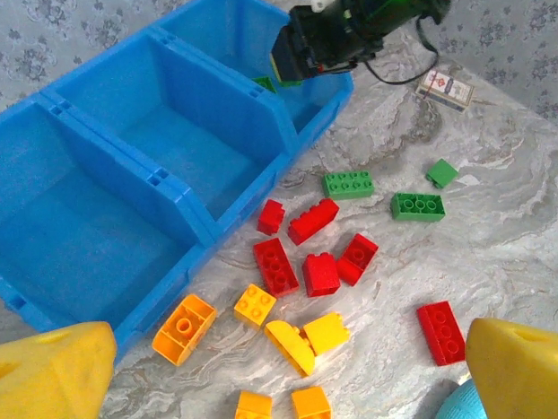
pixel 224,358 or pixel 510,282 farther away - Pixel 510,282.
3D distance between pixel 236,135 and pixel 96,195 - 19.0 centimeters.
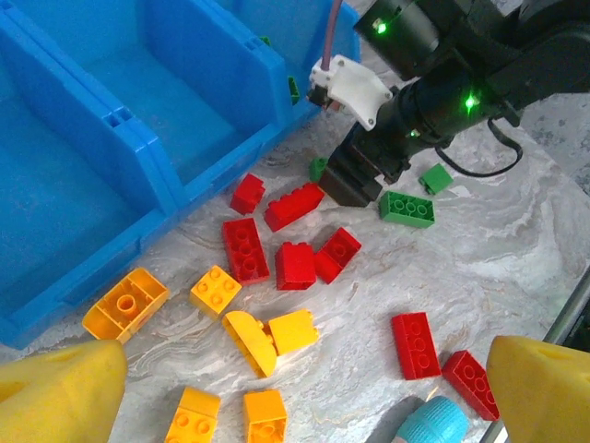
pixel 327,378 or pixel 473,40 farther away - Pixel 327,378.
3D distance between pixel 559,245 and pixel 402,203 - 27.3 centimeters.
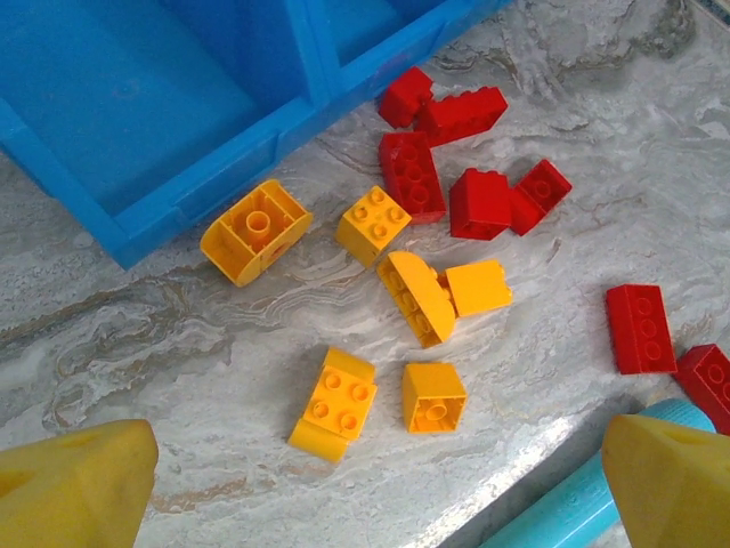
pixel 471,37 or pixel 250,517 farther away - Pixel 471,37.
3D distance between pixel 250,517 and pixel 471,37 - 40.2 centimeters.
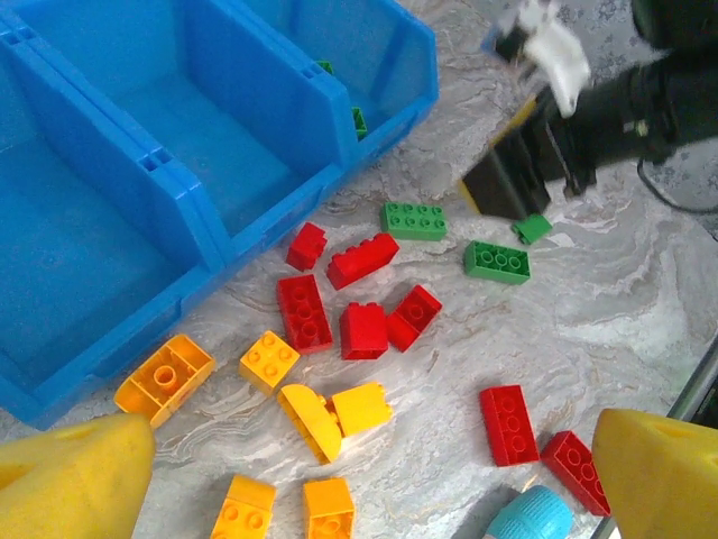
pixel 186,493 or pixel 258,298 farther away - Pixel 258,298.
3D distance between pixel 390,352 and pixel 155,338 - 19.3 centimeters.
